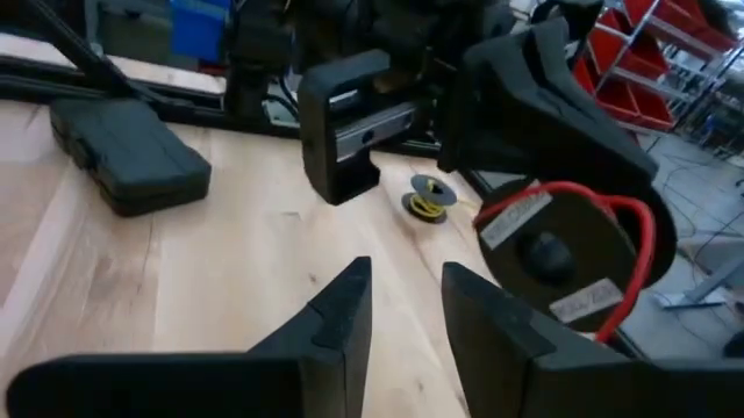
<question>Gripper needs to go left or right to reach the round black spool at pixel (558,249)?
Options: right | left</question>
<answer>right</answer>
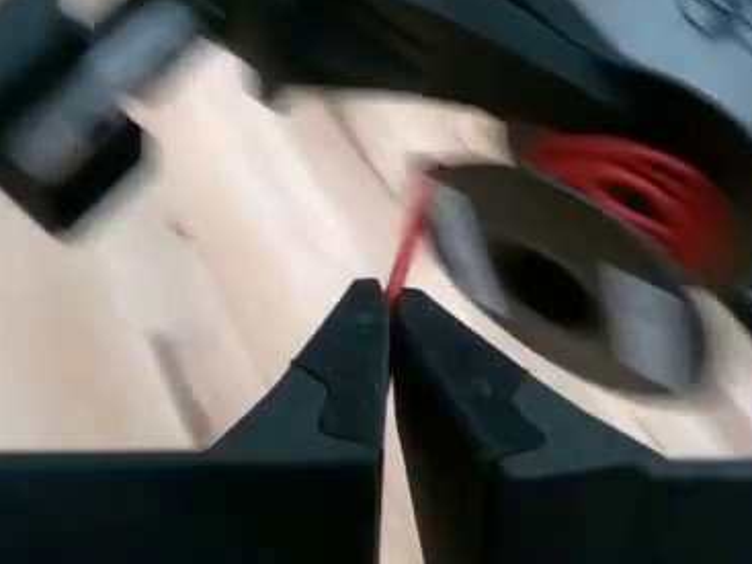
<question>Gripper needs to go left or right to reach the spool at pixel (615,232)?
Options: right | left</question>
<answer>right</answer>
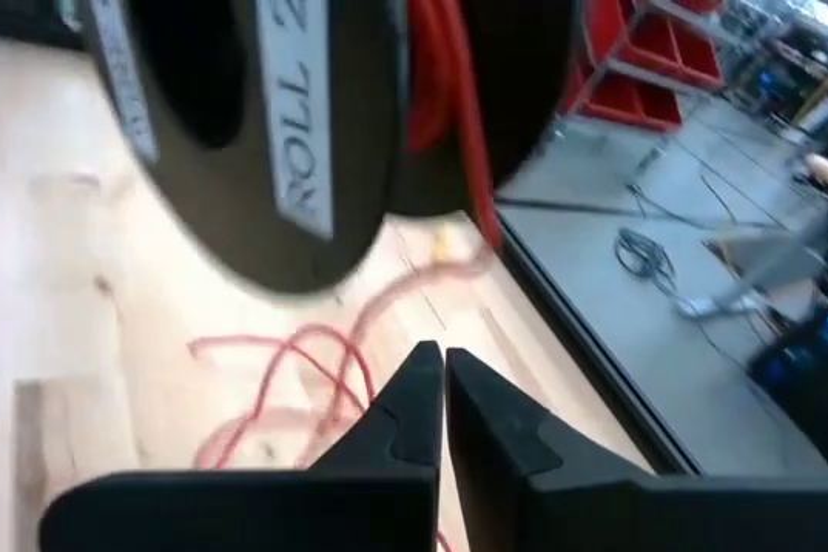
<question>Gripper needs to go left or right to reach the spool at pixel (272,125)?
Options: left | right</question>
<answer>left</answer>
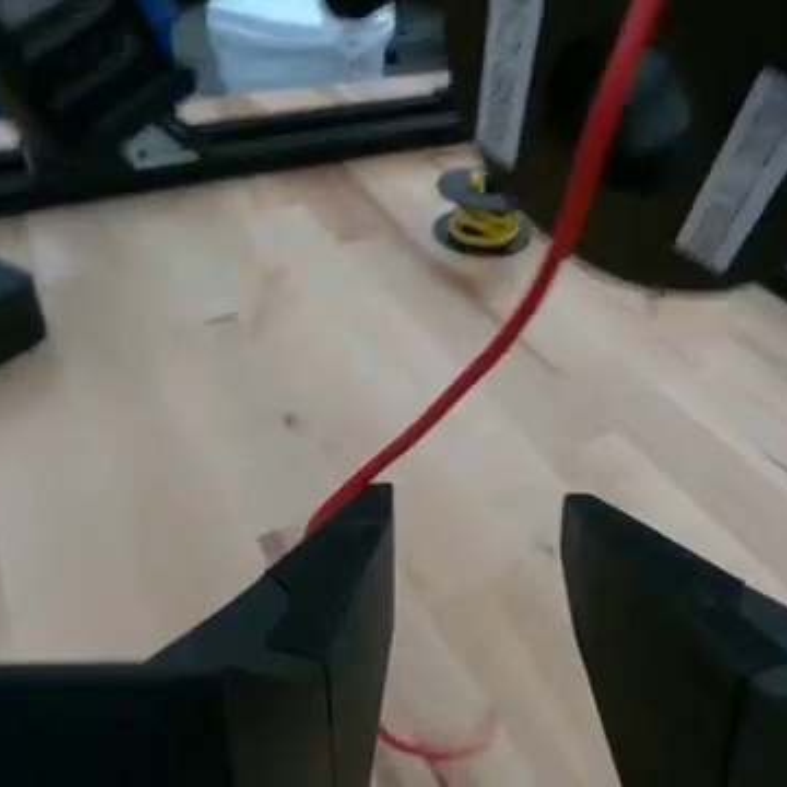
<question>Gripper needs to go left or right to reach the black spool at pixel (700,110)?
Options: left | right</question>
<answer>right</answer>
